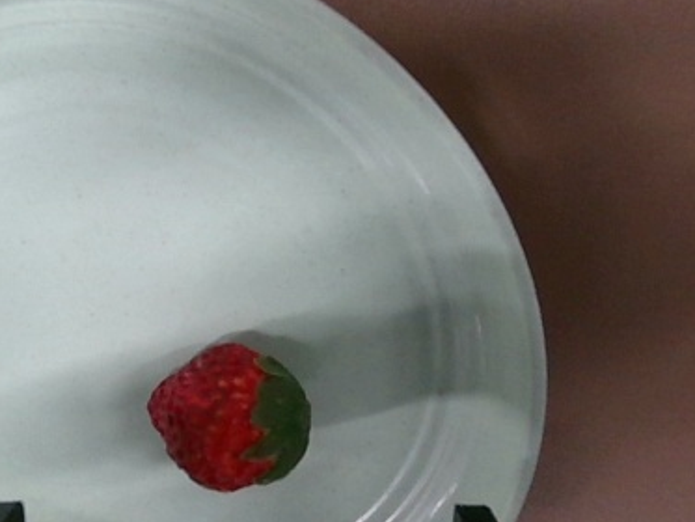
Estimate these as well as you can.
How far back from the lens is point [623, 269] (centimeters)?
Answer:
16.6 centimeters
What is the distance between point [623, 269] and point [313, 84], measured point to point (centimeters)?
Answer:
8.1 centimeters
Can you tell if point [313, 84] is closer to the camera than point [166, 496]? Reply YES or NO.
Answer:
YES
Looking at this photo, what's the depth of point [17, 213] (centimeters)?
Answer:
16.2 centimeters
Judging from the image, how far is point [159, 179] from point [166, 496] (centimeters)?
Answer:
8.9 centimeters
